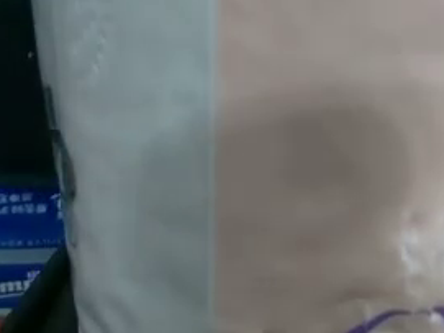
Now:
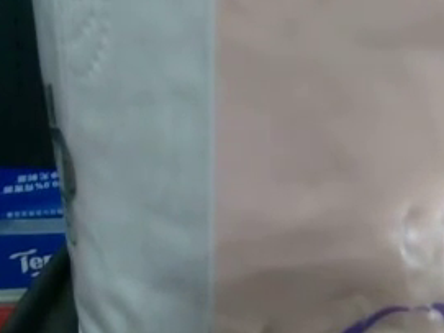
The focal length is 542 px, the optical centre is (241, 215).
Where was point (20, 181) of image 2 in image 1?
out of view
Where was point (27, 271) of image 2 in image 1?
out of view
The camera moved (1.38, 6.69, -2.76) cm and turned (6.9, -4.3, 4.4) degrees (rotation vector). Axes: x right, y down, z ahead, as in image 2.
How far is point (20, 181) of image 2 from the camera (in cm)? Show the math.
In image 1: out of view, so can't triangulate
Depth by eye ≈ 36.2 cm
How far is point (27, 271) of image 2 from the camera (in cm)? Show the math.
In image 1: out of view, so can't triangulate
Depth by eye ≈ 37.7 cm
